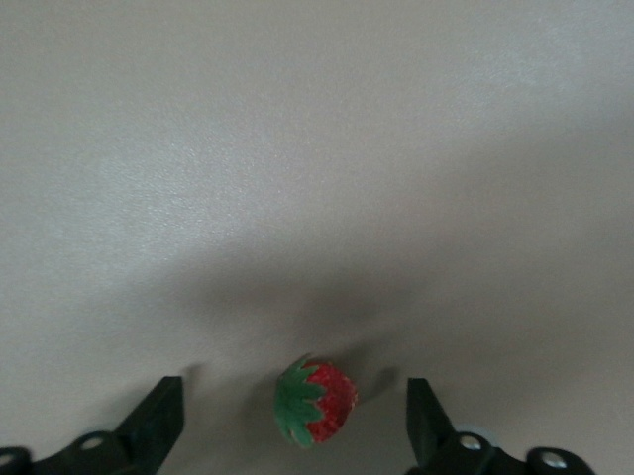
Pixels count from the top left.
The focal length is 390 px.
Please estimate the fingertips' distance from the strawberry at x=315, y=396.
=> 20 mm.
